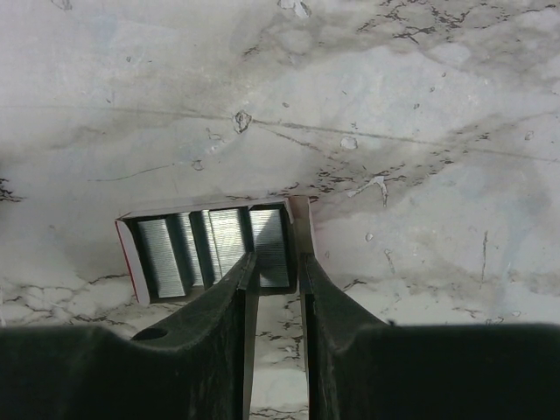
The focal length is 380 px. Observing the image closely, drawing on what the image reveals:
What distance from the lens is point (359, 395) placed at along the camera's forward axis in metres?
0.039

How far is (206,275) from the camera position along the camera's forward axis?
0.161m

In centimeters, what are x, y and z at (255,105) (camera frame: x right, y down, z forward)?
(-0.9, -3.9, 14.3)

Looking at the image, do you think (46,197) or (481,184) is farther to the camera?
(46,197)

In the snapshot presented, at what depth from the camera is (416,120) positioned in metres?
0.138

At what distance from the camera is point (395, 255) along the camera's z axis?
0.512ft

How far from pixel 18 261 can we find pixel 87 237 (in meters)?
0.038

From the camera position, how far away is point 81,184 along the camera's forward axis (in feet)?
0.525

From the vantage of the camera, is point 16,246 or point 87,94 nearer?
point 87,94

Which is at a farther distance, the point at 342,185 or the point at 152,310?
the point at 152,310

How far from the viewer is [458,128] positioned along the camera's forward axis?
5.42 inches

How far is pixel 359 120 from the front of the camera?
0.140 metres

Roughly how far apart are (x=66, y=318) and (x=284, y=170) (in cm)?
12.8

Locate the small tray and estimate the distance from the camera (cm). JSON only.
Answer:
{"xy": [138, 269], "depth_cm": 15.9}

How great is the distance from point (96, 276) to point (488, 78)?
18.0 cm

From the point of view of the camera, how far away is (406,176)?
0.476 feet

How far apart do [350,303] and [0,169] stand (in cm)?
15.6

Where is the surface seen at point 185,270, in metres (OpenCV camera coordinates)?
(-0.039, 0.026, 0.161)
